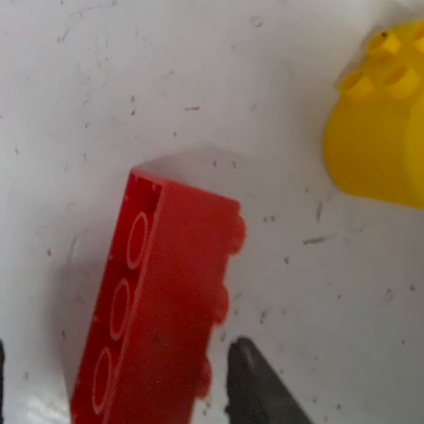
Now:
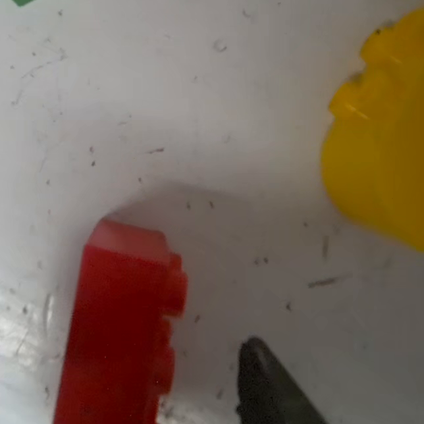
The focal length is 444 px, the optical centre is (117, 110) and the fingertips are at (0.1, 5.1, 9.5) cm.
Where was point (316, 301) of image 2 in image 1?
[308, 256]
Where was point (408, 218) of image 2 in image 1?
[423, 183]
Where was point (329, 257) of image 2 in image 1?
[321, 219]
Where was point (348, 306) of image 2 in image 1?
[331, 262]
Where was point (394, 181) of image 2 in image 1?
[415, 151]
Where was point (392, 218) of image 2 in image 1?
[410, 182]
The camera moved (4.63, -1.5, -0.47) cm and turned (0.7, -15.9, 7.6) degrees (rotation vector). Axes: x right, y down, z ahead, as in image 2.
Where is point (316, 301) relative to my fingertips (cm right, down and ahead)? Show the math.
Same point in image 1: (308, 256)
Lens distortion: small
Corrected for the turn = (308, 256) rotated by (-0.7, 15.9, -7.6) degrees = (503, 250)
Disparity in x = 503 − 316 = 187 px
Pixels from centre = 503 − 117 = 386 px
Depth = (focal length × move right − pixels from centre × move ahead) / disparity = (444 × 4.63 − 386 × (-0.47)) / 187 = (2055.72 − (-181.42)) / 187 = 2237.14 / 187 = 12.0 cm
Right of the camera ≈ 5.4 cm
Down from the camera ≈ 4.8 cm
From the fingertips = (right, down, depth) − fingertips = (5.4, 4.8, 12.0) − (0.1, 5.1, 9.5) = (5.3, -0.3, 2.5) cm
Between the fingers? no
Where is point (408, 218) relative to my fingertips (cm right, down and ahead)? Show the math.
Same point in image 1: (423, 183)
Lens distortion: small
Corrected for the turn = (423, 183) rotated by (-0.7, 15.9, -7.6) degrees = (667, 148)
Disparity in x = 667 − 408 = 259 px
Pixels from centre = 667 − 117 = 550 px
Depth = (focal length × move right − pixels from centre × move ahead) / disparity = (444 × 4.63 − 550 × (-0.47)) / 259 = (2055.72 − (-258.5)) / 259 = 2314.22 / 259 = 8.9 cm
Right of the camera = (x − centre x) × depth / focal length = (408 − 117) × 8.9 / 444 = 5.8 cm
Down from the camera = (y − centre y) × depth / focal length = (218 − 110) × 8.9 / 444 = 2.2 cm
From the fingertips = (right, down, depth) − fingertips = (5.8, 2.2, 8.9) − (0.1, 5.1, 9.5) = (5.7, -2.9, -0.6) cm
Between the fingers? no
